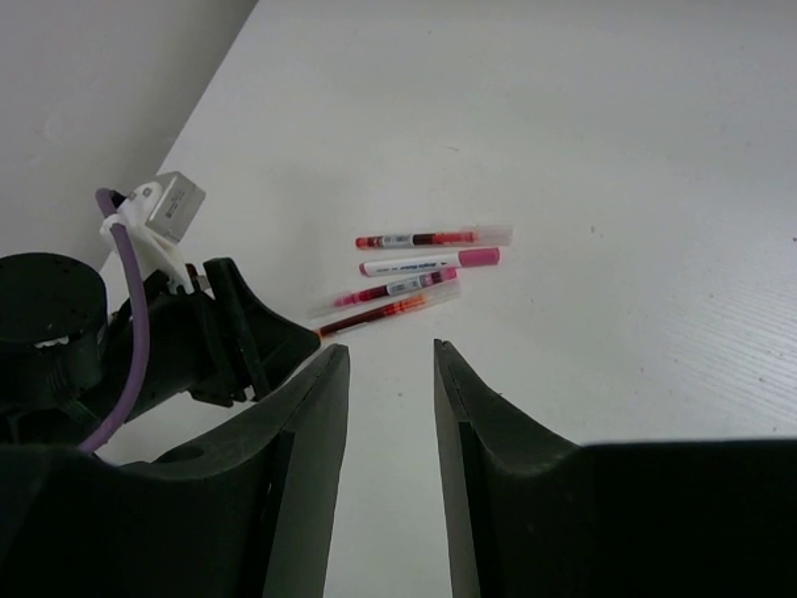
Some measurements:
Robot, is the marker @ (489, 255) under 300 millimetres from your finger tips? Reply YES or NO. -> YES
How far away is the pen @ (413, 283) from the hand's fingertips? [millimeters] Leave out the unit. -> 275
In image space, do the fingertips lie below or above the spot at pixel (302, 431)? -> above
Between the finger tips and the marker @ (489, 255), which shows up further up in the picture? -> the marker @ (489, 255)
